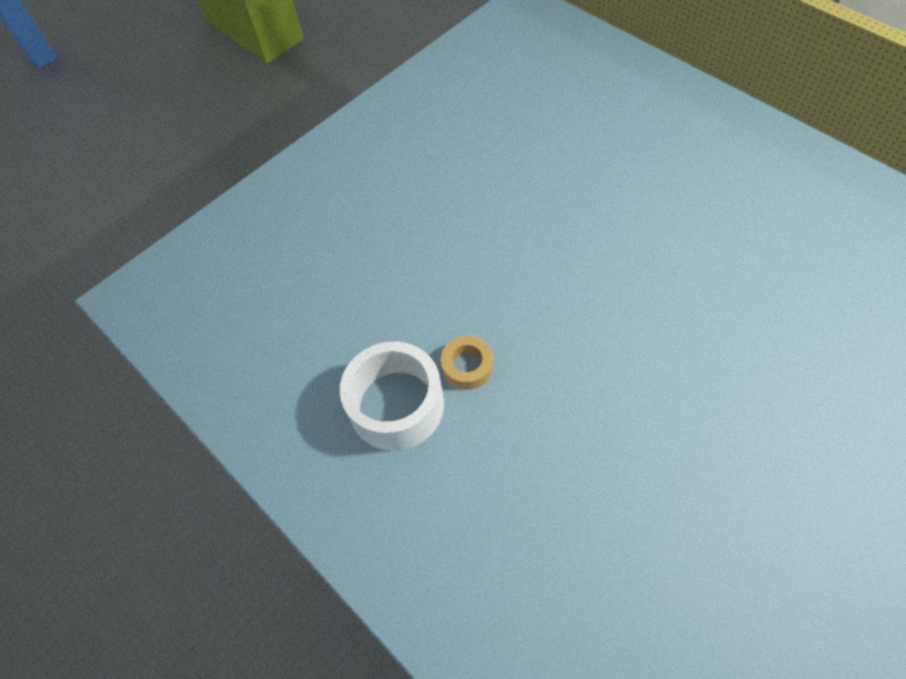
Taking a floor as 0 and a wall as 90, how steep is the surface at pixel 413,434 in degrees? 90°
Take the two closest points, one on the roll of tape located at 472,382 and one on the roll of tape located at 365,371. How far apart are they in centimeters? 1.0 centimetres
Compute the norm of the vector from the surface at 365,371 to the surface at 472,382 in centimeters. 10.8 centimetres
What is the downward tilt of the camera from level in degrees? 60°
